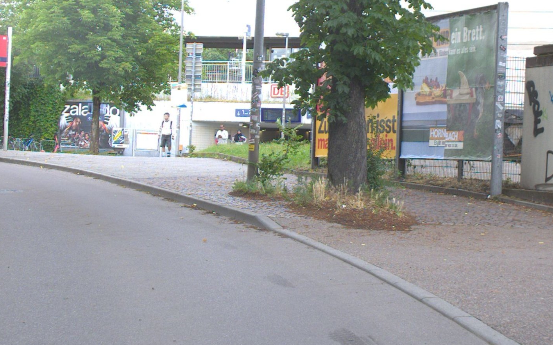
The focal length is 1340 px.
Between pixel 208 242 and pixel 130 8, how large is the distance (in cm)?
3770

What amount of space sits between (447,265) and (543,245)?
2739 mm

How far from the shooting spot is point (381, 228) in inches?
693

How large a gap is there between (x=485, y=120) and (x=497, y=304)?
12375mm

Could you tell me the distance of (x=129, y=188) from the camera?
2690cm

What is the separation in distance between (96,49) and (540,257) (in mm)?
40480

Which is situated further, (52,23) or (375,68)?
(52,23)

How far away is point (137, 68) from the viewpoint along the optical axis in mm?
54126

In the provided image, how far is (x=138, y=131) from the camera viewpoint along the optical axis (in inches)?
2732

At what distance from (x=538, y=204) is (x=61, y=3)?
35.5 m

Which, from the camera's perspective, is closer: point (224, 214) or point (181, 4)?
point (224, 214)

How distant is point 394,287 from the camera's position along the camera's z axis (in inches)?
483

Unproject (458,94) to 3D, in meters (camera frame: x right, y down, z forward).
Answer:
(3.27, -1.39, 24.05)

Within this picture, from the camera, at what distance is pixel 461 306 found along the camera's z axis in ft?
35.4

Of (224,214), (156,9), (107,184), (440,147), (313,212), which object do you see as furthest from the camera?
(156,9)

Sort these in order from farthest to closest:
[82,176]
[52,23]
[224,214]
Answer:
[52,23] > [82,176] > [224,214]

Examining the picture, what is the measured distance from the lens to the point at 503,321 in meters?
10.1

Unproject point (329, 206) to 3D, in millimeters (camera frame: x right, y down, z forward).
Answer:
(747, 476, 19067)

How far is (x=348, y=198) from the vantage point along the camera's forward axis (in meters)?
19.3

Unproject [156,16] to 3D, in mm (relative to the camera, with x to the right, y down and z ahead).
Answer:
(-5019, -6467, 55602)

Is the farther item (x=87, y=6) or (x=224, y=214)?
(x=87, y=6)

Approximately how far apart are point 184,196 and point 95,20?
3135 cm

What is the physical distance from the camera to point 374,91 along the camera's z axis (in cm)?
1966
